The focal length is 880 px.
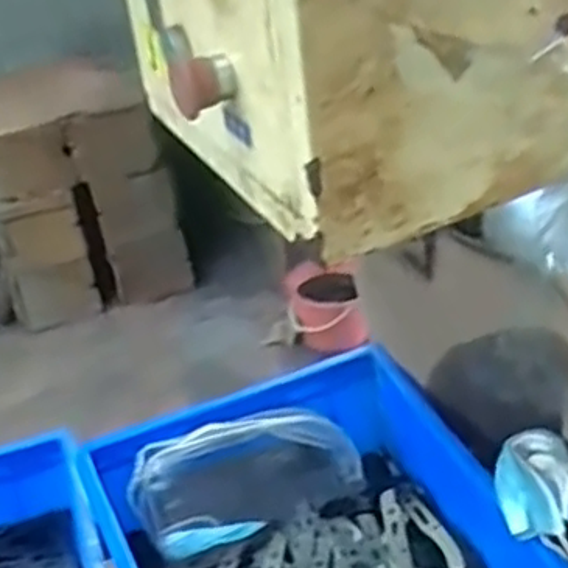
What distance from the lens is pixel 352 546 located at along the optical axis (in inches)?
29.22

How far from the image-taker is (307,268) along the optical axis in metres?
2.143

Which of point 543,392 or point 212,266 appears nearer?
point 543,392

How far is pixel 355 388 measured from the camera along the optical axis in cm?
84.5

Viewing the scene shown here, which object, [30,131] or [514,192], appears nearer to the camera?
[514,192]

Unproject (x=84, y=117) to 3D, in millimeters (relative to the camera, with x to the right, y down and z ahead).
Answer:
(-451, -377, 1991)

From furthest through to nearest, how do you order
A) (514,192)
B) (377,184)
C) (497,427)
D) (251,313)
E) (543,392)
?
(251,313) > (497,427) > (543,392) > (514,192) > (377,184)

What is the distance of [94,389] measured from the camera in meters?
2.141

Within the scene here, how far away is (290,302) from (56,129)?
692 mm

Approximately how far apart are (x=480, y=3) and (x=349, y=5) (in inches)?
3.40

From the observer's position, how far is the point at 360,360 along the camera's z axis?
33.19 inches

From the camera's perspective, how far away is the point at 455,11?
46.7 centimetres

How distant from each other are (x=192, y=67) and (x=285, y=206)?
0.101 m

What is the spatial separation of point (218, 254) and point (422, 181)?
1.805m

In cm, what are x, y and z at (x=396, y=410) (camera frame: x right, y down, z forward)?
(10.8, 12.2, 85.0)

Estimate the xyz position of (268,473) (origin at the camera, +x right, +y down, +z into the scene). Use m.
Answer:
(-0.014, 0.176, 0.819)

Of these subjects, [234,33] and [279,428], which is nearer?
[234,33]

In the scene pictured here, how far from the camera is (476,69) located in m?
0.466

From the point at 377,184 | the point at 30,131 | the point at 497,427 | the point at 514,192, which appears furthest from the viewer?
the point at 30,131

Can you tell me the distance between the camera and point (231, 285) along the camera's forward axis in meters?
2.226

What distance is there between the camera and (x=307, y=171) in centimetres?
46.9

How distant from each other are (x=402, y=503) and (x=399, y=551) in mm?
57
